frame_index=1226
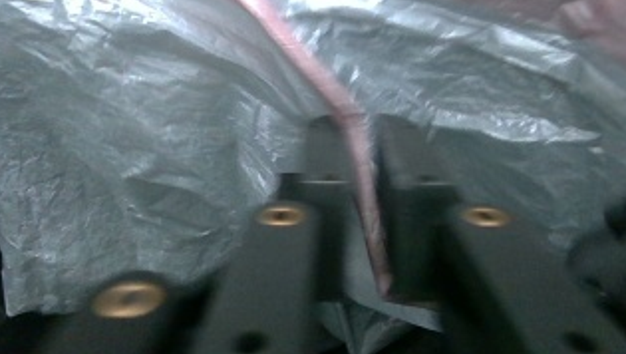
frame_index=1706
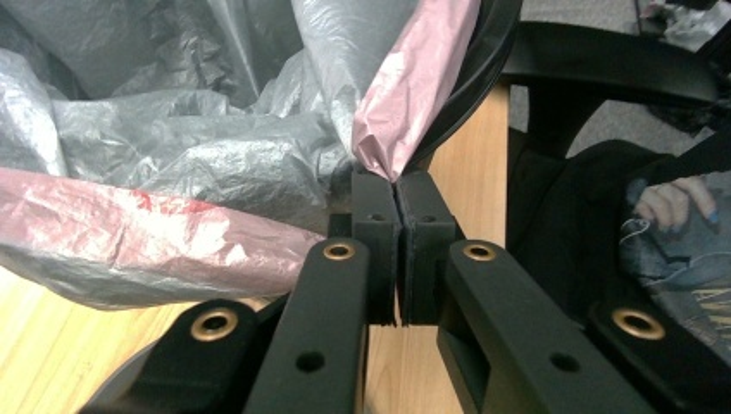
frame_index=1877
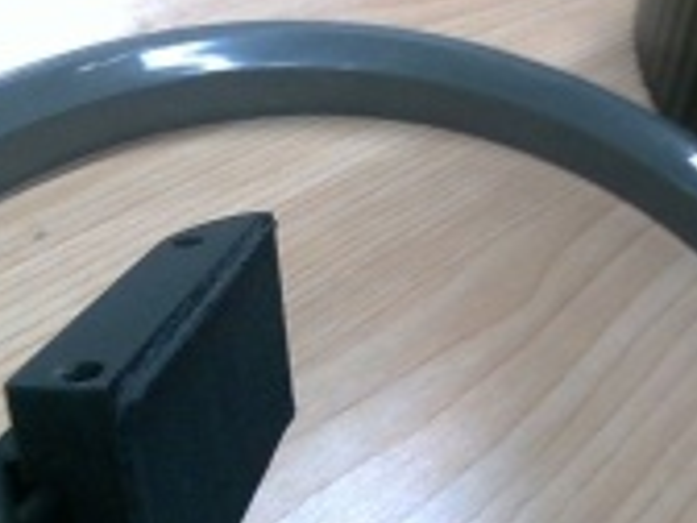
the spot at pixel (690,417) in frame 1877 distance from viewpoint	19 centimeters
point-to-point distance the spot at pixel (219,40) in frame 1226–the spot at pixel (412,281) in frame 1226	10 centimeters
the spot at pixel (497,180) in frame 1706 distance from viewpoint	41 centimeters
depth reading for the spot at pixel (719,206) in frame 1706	32 centimeters
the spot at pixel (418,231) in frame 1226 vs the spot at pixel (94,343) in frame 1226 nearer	The spot at pixel (94,343) in frame 1226
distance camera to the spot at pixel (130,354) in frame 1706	33 centimeters
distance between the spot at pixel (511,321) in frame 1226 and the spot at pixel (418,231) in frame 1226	3 centimeters
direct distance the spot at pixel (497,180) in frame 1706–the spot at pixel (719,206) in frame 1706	18 centimeters
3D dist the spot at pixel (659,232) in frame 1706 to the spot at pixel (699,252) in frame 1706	3 centimeters
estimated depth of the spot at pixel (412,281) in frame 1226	8 centimeters
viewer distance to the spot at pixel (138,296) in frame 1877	9 centimeters
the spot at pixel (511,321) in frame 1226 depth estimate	5 centimeters
